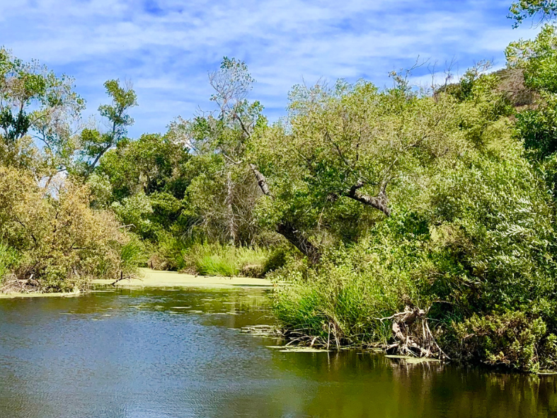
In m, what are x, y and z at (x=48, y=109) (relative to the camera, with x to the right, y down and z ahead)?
(-10.93, -4.78, 40.69)

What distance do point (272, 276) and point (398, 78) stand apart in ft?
40.1

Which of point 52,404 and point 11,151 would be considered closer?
point 52,404

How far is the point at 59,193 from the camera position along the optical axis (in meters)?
32.3

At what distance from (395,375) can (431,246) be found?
9.21 ft

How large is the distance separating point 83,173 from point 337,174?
3072 centimetres

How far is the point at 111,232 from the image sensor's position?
1230 inches

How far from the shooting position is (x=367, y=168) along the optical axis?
22593 millimetres

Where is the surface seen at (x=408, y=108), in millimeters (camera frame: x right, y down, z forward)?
(3433, -2732, 25030)

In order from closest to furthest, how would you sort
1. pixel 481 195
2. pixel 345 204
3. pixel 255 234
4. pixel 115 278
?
pixel 481 195, pixel 345 204, pixel 115 278, pixel 255 234

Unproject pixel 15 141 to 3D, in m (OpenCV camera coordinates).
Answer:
(-11.89, -3.11, 38.51)

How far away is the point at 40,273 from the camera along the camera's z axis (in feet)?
97.0

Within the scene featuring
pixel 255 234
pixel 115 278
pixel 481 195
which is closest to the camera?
pixel 481 195

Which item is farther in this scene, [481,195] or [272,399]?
[481,195]

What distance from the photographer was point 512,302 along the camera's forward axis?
14767 mm

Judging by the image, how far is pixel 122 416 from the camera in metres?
10.5

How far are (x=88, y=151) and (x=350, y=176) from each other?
33.4 meters

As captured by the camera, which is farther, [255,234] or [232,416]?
[255,234]

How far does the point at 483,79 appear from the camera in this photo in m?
39.7

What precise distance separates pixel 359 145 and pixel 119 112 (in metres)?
32.5

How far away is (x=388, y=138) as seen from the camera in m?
22.5

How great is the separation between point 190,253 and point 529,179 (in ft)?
90.0

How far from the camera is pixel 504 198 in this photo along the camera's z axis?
48.8 ft
